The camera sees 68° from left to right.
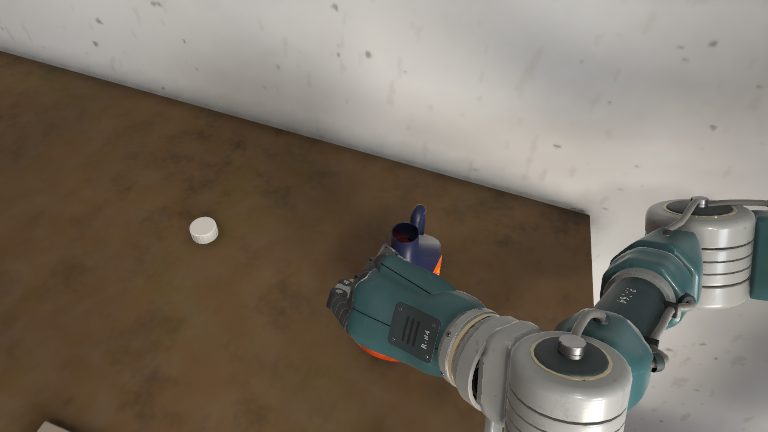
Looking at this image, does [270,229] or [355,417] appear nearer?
[355,417]

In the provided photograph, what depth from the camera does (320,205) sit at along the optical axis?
0.845 m

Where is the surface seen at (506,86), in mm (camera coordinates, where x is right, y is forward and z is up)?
(161, 750, 170)

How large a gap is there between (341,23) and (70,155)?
487mm

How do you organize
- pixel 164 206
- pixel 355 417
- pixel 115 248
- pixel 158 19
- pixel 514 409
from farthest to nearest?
pixel 158 19 → pixel 164 206 → pixel 115 248 → pixel 355 417 → pixel 514 409

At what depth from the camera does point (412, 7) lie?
0.719 metres

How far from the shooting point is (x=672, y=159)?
0.736 metres

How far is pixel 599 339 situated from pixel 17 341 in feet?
2.189

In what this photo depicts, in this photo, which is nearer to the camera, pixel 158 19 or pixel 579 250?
pixel 579 250

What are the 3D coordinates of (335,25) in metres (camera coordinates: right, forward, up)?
(-0.066, 0.781, 0.261)

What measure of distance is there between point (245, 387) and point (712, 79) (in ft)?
2.089

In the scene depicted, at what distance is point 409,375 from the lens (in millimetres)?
669

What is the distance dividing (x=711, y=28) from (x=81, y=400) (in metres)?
0.801

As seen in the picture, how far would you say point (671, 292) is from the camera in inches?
18.18

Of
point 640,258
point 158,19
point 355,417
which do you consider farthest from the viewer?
point 158,19

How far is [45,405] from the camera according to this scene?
0.635m

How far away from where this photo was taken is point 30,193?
84.8cm

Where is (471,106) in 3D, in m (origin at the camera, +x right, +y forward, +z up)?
(0.122, 0.793, 0.152)

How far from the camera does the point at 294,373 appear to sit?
2.189ft

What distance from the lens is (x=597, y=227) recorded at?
34.01 inches

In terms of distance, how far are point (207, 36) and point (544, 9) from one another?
510 millimetres

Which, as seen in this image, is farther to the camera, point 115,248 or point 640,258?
point 115,248

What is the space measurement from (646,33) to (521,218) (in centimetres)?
30.2
